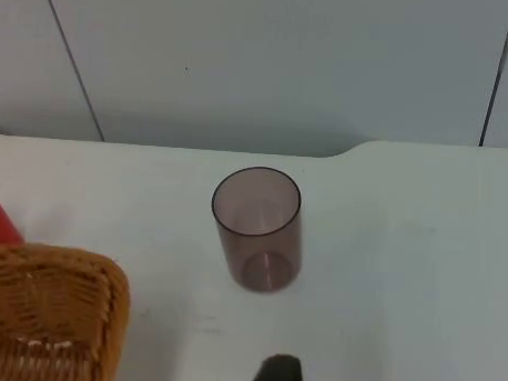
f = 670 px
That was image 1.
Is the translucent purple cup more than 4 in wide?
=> No
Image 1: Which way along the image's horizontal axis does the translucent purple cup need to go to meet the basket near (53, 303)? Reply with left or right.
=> Left
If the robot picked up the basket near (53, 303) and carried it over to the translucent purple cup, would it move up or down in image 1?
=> Up
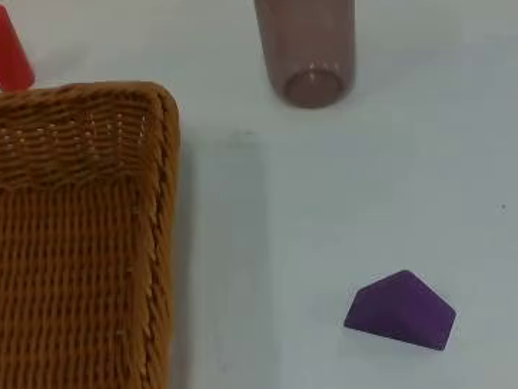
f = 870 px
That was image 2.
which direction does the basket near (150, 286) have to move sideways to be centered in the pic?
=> Right
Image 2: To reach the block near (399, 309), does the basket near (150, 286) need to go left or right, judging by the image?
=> Right
